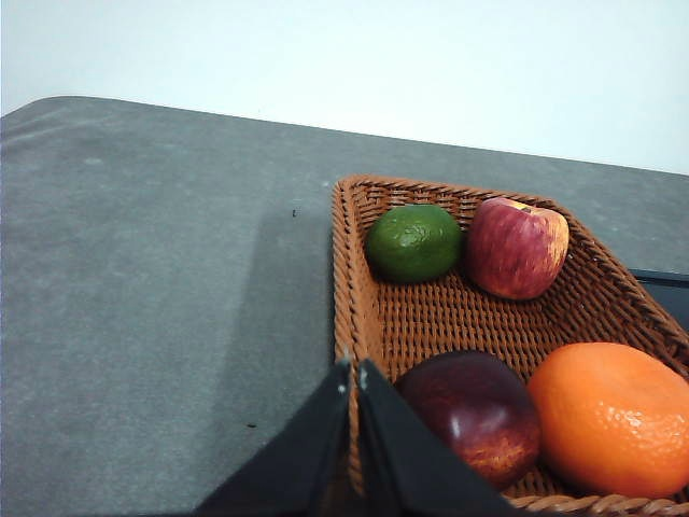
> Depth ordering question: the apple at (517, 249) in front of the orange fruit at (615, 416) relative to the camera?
no
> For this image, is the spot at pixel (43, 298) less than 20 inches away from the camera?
yes
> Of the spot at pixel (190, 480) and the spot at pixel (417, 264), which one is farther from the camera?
the spot at pixel (417, 264)
